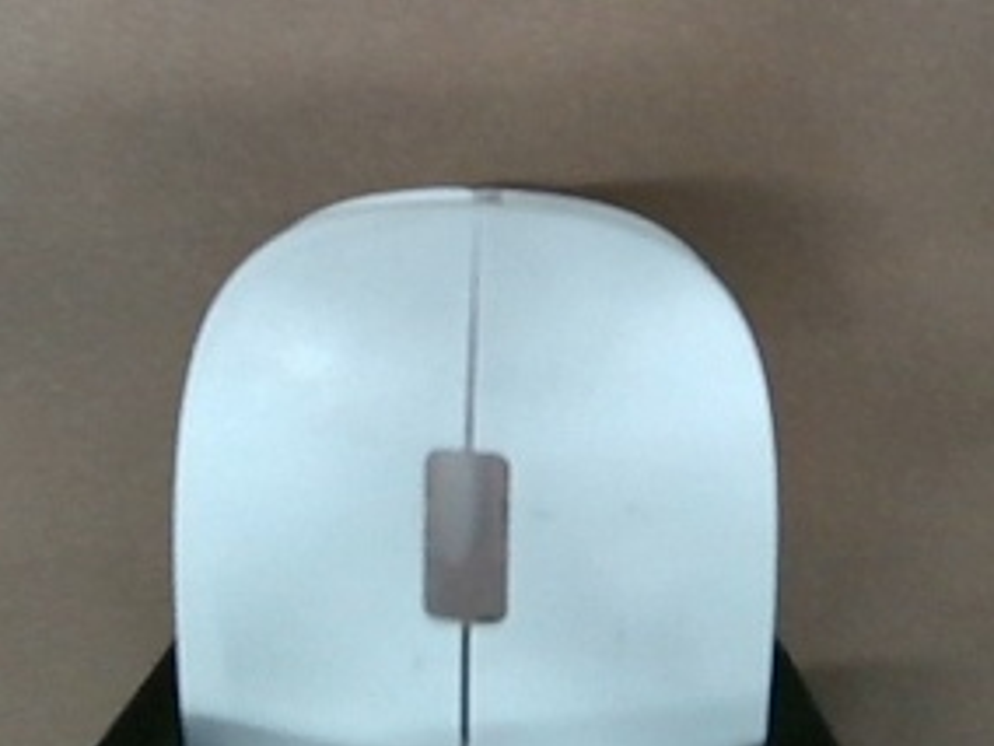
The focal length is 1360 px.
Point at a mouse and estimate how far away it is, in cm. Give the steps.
Location: (474, 432)
Edge pixels: (180, 625), (771, 625)
Apparent size = 771 − 180 = 591 px
Real size ≈ 5.5 cm
Depth = focal length × real size ÷ apparent size = 1360 × 5.5 ÷ 591 = 12.7 cm
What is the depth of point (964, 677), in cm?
15.0
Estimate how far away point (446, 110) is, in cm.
14.3
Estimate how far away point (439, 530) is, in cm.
12.3
